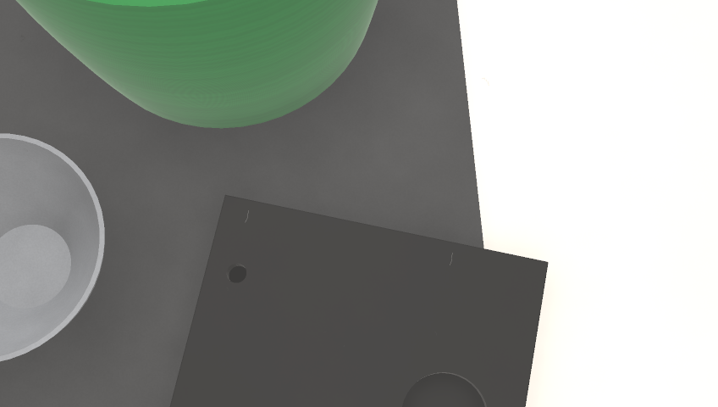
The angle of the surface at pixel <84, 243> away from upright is 34 deg.
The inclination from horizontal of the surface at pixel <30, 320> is 55 deg.
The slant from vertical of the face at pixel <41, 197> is 34 deg.
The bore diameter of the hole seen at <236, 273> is 9mm.
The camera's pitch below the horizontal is 75 deg.
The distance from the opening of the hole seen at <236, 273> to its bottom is 7mm.
